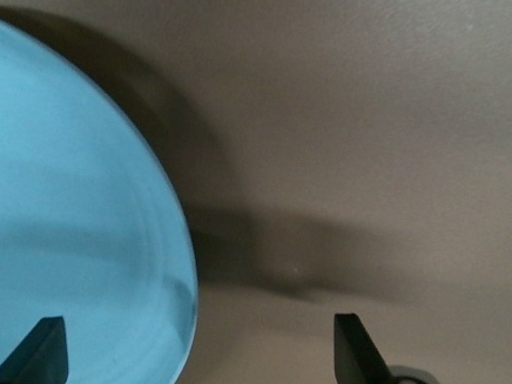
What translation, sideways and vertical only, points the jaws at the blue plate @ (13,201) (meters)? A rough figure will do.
left by 0.08 meters, up by 0.04 meters

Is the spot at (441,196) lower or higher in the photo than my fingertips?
higher

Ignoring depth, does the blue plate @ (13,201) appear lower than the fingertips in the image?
no

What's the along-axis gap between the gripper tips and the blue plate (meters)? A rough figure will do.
0.02 meters

